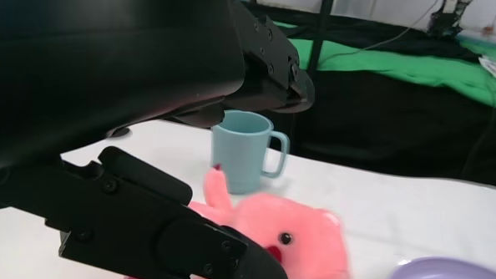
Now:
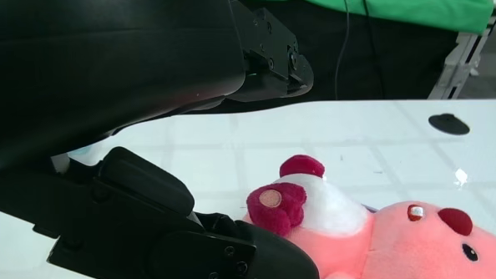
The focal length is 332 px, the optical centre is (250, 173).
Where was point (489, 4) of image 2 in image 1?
out of view
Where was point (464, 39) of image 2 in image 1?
out of view
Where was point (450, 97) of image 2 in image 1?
out of view
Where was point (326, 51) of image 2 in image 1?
[462, 137]
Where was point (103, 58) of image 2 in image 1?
on the gripper
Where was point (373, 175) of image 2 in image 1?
out of view
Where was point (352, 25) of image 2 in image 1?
out of view
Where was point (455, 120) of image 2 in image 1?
out of view
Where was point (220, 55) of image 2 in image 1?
on the gripper
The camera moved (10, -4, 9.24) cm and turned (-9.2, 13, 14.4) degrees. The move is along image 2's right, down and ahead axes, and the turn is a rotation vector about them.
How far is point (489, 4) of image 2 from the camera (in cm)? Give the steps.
In image 1: out of view, so can't triangulate
Depth by eye ≈ 72.8 cm
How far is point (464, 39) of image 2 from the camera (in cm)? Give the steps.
In image 1: out of view, so can't triangulate
Depth by eye ≈ 77.3 cm
